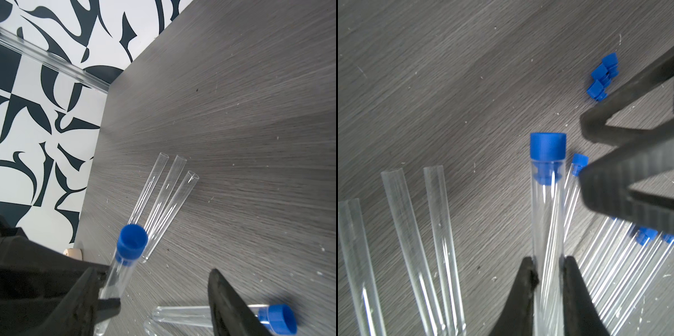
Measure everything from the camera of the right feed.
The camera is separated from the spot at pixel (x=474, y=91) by 195 millimetres.
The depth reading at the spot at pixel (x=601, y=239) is 181 millimetres.
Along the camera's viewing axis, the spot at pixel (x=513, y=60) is 193 millimetres out.
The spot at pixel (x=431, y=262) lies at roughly 191 millimetres from the camera.
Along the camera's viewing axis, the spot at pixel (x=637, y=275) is 178 millimetres out.
